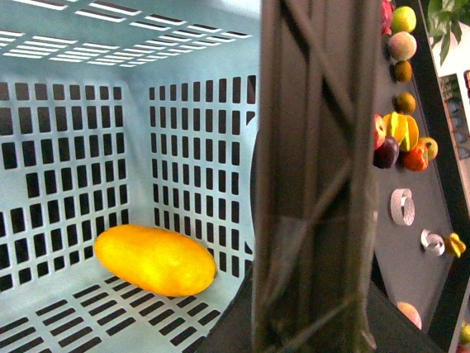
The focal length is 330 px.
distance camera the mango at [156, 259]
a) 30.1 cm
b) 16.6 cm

a) 30.1 cm

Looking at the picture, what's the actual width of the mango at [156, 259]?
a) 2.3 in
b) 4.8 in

a) 2.3 in

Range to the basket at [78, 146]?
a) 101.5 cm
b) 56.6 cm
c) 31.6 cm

c) 31.6 cm

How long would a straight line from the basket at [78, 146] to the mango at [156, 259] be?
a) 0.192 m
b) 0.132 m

b) 0.132 m

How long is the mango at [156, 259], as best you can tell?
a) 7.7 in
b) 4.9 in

b) 4.9 in

